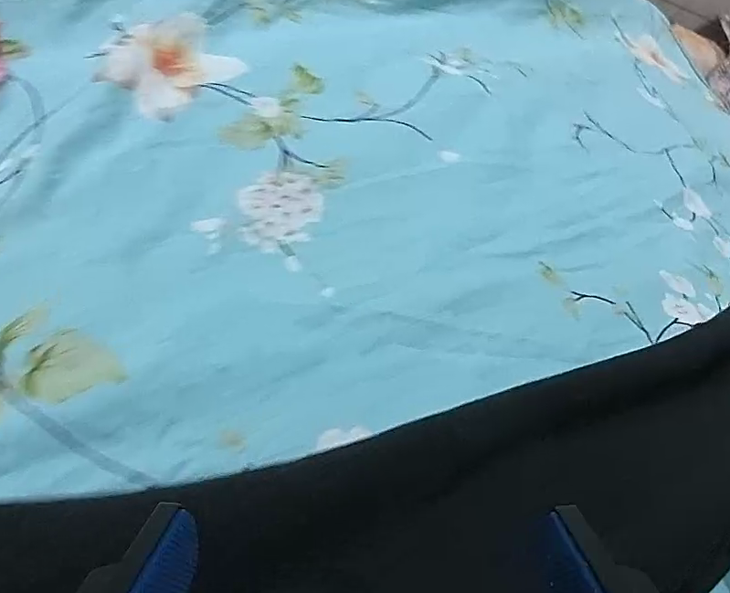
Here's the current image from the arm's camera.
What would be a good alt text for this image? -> Gripper fingers over black material beside a light blue floral cloth.
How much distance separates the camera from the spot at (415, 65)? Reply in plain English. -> The spot at (415, 65) sits 399mm from the camera.
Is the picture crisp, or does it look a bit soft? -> It looks a bit soft, with some blur in the printed details.
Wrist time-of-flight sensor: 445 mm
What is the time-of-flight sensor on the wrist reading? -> 445 mm
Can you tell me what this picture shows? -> A light blue fabric printed with flowers, leaves and branches is spread out beyond a dark band of material, with two blue-padded gripper fingers at the bottom edge.
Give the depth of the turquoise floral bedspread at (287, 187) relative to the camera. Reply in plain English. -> The distance between the camera and the turquoise floral bedspread at (287, 187) comes out to 297mm.
